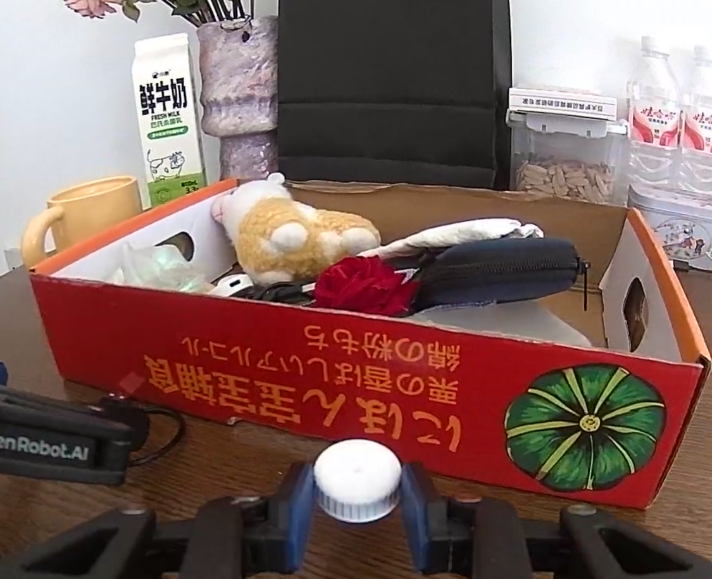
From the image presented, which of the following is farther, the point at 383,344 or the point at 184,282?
the point at 184,282

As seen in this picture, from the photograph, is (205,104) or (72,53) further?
(72,53)

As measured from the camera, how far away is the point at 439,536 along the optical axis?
3.44 inches

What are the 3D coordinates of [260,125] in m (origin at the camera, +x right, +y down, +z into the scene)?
(-0.114, -0.198, 0.602)

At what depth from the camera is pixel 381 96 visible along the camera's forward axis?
0.531 m

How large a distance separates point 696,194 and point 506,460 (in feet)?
1.400

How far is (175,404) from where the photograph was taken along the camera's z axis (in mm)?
246

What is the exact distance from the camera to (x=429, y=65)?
19.47 inches

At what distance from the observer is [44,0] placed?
2.684 feet

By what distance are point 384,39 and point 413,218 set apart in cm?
23.6

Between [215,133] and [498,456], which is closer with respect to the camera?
[498,456]

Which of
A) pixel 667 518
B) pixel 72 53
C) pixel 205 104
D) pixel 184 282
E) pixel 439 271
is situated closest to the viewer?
pixel 667 518

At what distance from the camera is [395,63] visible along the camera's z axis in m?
0.512

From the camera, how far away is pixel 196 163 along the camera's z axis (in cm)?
61.9

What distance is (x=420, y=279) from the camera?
25.5 centimetres

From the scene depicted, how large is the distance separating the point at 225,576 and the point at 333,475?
7.2 cm

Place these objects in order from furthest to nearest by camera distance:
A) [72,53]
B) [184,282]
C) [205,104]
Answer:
[72,53]
[205,104]
[184,282]

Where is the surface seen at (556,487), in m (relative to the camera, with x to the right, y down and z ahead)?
(0.079, 0.075, 0.183)

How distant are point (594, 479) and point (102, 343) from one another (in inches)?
9.38

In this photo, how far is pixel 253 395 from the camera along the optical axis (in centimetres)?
22.1

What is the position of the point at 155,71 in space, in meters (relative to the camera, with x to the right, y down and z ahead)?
(-0.240, -0.270, 0.564)

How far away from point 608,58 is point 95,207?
555 mm

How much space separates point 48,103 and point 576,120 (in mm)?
988
